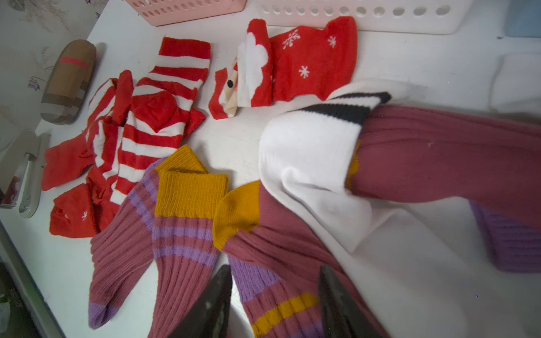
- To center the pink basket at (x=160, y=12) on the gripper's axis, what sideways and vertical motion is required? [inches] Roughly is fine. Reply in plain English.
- To line the gripper up with the pink basket at (x=160, y=12) in its own frame, it should move 7 in to the left and 6 in up.
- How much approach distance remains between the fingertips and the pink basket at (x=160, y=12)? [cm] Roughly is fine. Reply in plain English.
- The approach depth from the fingertips to the pink basket at (x=160, y=12) is about 30 cm.
